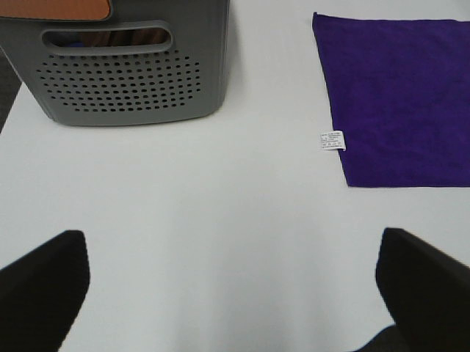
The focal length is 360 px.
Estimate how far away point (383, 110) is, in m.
0.494
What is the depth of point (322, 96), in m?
0.506
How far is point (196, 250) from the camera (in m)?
0.375
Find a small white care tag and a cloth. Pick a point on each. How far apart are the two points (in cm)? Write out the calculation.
Small white care tag: at (332, 139), depth ≈ 46.1 cm
Cloth: at (397, 75), depth ≈ 53.3 cm
Difference in the image plane ≈ 15.0 cm
Depth difference = 53.3 - 46.1 = 7.2 cm
Total distance = √(difference in the image plane² + depth difference²) = √(15.0² + 7.2²) = 16.6 cm
